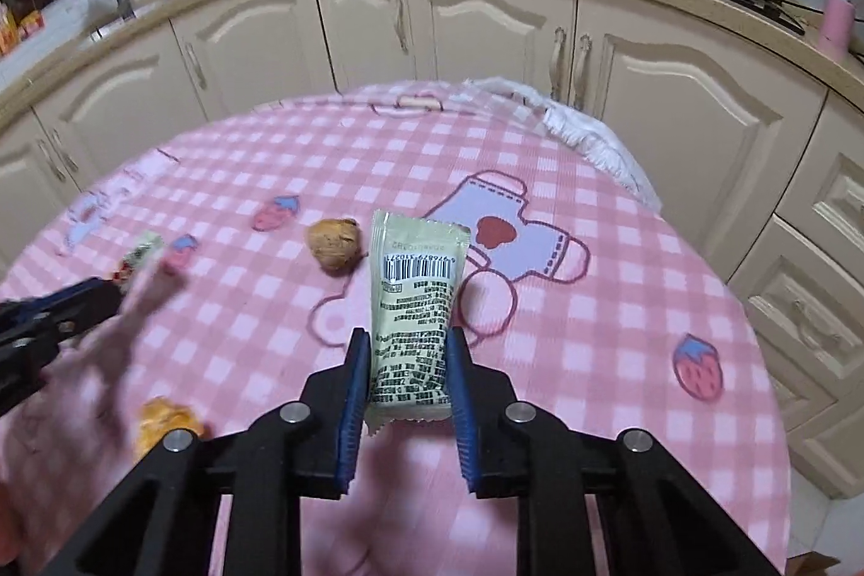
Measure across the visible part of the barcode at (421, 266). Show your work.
Physical size ≈ 2.4 cm
Edges: (383, 268), (453, 266)
Apparent size = √((453 - 383)² + (268 - 266)²) = 70 px
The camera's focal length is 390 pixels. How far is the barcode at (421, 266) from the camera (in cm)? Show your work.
Depth = focal length · physical size / apparent size = 390 · 2.4 / 70 = 13.4 cm
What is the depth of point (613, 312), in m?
0.150
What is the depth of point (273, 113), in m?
0.306
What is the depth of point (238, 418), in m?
0.136
